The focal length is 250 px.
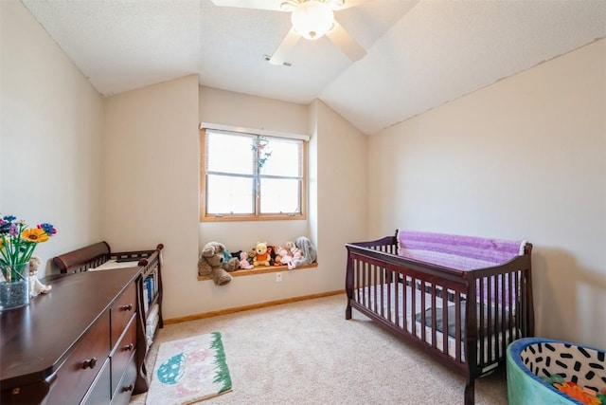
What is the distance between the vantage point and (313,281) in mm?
3154

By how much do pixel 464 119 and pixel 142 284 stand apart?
2948 mm

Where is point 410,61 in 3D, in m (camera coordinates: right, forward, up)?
(0.95, 2.18, 1.24)

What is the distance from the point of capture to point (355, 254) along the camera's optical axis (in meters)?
2.57

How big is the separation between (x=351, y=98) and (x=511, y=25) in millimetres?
1531

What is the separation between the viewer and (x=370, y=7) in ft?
5.79

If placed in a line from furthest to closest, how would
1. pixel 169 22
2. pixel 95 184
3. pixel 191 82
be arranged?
pixel 191 82
pixel 95 184
pixel 169 22

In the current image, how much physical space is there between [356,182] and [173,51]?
2536 millimetres

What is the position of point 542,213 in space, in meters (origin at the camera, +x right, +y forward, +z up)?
(1.75, 1.80, -0.08)

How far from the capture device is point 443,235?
2428 mm

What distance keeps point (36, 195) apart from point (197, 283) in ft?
4.99

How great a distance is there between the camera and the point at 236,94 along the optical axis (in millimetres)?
3064

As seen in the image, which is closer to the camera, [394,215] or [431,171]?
[431,171]

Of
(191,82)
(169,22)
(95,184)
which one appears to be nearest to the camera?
(169,22)

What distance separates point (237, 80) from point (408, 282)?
2.86 m

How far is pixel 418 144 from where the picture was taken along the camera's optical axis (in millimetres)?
2797

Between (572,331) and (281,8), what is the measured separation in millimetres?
2746

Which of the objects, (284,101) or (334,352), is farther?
(284,101)

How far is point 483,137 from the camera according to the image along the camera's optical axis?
2170mm

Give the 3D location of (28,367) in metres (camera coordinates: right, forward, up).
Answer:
(-0.67, 0.60, -0.40)

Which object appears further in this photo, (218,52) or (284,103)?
(284,103)

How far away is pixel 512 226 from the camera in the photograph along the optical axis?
1.96 m

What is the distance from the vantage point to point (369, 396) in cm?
152
